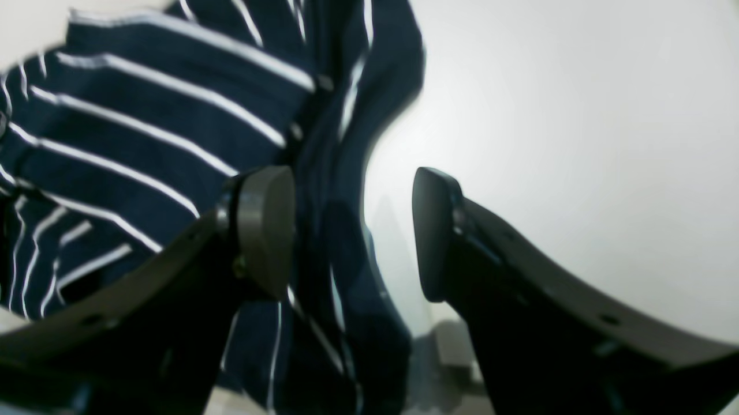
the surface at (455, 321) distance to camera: 0.15 metres.
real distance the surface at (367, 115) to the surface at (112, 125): 0.15 metres.
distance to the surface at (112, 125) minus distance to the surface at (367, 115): 0.03 metres.
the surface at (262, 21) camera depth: 0.17 metres.
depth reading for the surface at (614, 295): 0.14 metres.
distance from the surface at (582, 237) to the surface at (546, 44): 0.09 metres.
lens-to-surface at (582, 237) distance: 0.14 metres.
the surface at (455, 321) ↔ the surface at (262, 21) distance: 0.18 metres.
